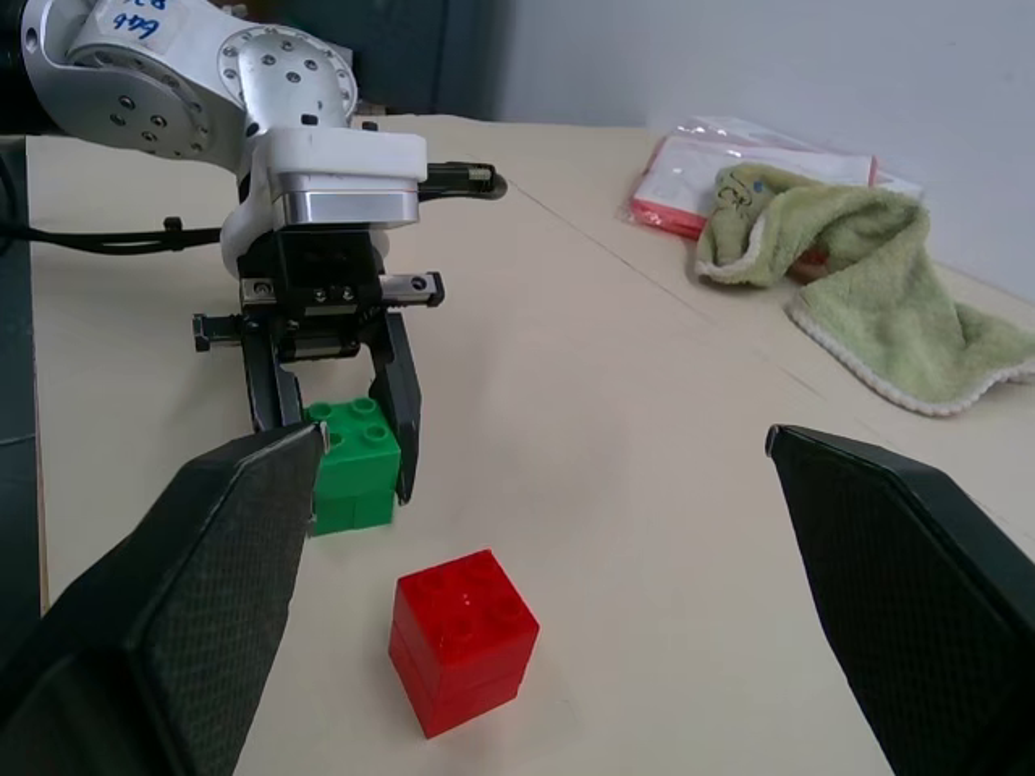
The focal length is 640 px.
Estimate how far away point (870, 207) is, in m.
0.514
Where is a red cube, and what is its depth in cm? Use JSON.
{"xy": [463, 639], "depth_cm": 16.8}
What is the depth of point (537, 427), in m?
0.313
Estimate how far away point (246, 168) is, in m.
0.251
